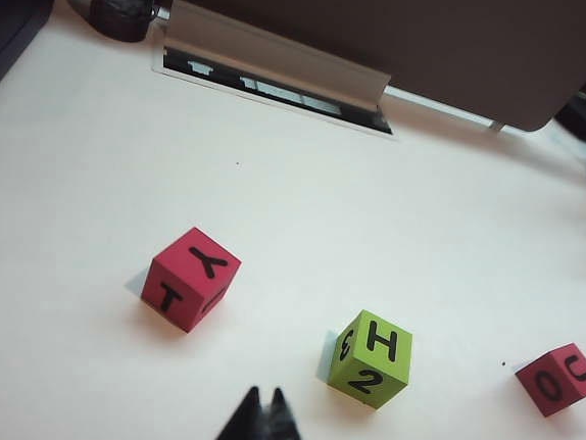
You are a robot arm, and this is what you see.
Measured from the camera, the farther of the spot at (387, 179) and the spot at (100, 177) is the spot at (387, 179).
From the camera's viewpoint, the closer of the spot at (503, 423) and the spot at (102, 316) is the spot at (102, 316).
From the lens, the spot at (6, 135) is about 44 cm away.
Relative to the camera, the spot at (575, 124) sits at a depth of 121 cm.
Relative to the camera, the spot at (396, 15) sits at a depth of 74 cm.
